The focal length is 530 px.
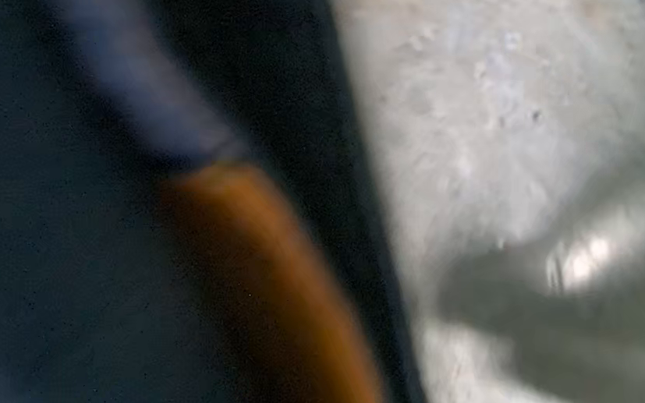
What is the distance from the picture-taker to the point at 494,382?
0.104 m

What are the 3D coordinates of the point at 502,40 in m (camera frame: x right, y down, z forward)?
(0.027, -0.022, 0.072)

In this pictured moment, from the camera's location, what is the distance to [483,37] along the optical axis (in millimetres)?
74

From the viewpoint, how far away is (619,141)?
6.6 cm

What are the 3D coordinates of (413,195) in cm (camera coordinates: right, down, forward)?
(1.8, -0.1, 9.9)

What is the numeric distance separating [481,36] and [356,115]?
3.2 centimetres

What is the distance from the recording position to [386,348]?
0.117 meters

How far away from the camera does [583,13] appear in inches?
2.45

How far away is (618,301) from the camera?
7.6 centimetres

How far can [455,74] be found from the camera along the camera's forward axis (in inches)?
3.17

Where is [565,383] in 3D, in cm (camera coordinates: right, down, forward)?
(4.4, 3.0, 9.1)

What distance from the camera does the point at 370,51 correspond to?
91 millimetres

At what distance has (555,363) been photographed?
0.091m
